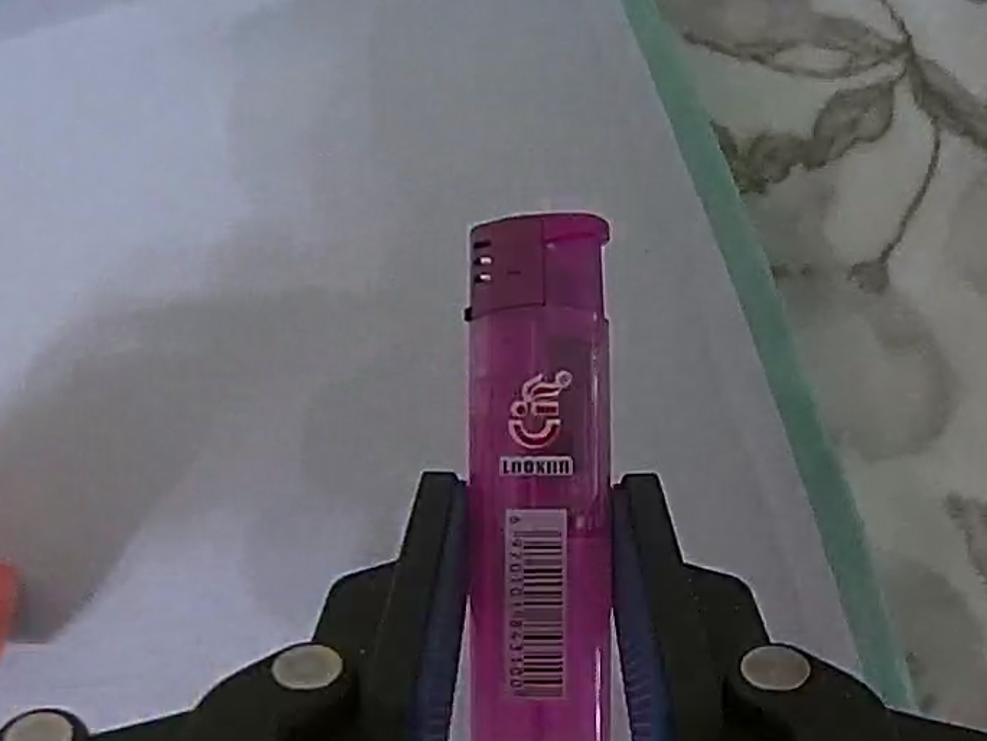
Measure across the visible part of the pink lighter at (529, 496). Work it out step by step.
Real size ≈ 1.8 cm
Opposite edges: (469, 496), (609, 496)
Size in the image = 609 - 469 = 140 px
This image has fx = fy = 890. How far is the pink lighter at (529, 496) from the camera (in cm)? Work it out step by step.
Depth = focal length × real size / size in the image = 890 × 1.8 / 140 = 11.4 cm
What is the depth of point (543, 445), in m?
0.11
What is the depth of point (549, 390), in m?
0.12
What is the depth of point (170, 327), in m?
0.18
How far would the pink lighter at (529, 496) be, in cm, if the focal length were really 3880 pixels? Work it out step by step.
Depth = focal length × real size / size in the image = 3880 × 1.8 / 140 = 49.9 cm
